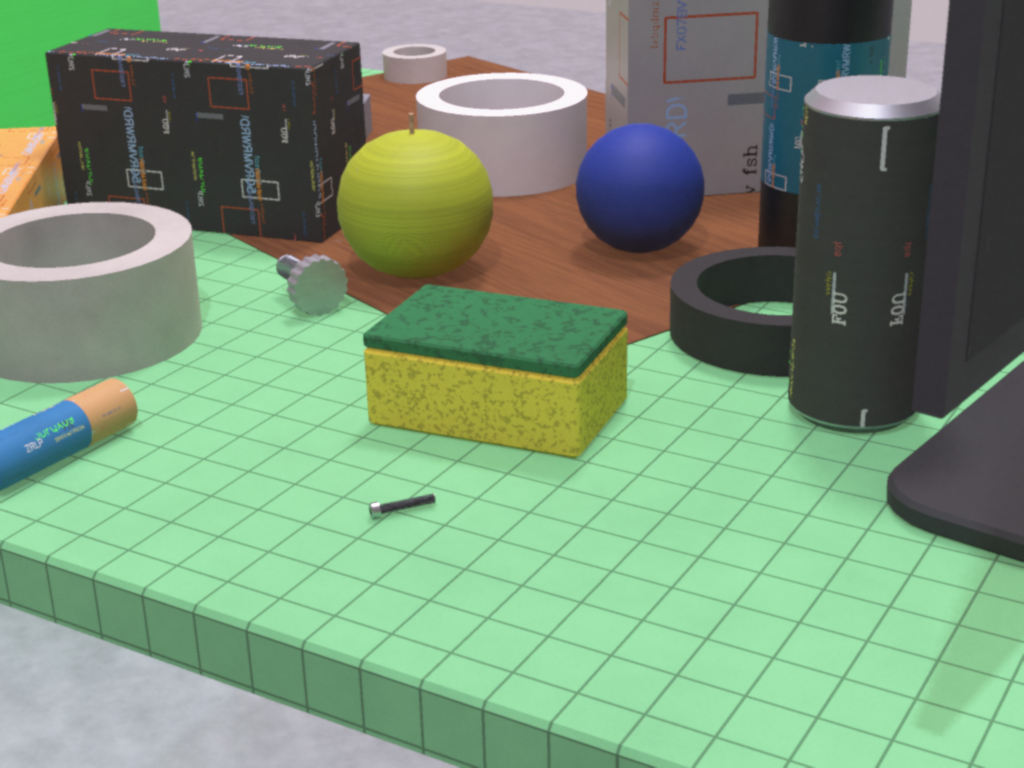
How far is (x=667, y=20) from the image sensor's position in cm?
86.6

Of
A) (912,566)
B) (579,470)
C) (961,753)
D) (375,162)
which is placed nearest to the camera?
(961,753)

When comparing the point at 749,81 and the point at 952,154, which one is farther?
the point at 749,81

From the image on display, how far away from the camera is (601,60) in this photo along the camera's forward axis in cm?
515.7

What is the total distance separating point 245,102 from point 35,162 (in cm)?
12.9

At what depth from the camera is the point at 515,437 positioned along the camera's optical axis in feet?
2.043

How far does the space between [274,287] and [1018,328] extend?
0.475m

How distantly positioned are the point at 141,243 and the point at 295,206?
0.114 m

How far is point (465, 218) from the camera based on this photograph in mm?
768

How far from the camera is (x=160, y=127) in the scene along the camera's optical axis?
0.857 metres

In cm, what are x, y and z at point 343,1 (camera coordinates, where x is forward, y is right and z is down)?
(616.5, -65.8, -149.4)

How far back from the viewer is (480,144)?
2.983ft

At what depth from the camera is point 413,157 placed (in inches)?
29.99

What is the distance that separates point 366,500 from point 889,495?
192 millimetres

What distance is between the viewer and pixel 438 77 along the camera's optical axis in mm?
1179

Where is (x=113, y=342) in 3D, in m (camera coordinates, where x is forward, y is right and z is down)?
(0.694, -0.175, -0.018)

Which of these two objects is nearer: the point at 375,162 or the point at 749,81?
the point at 375,162
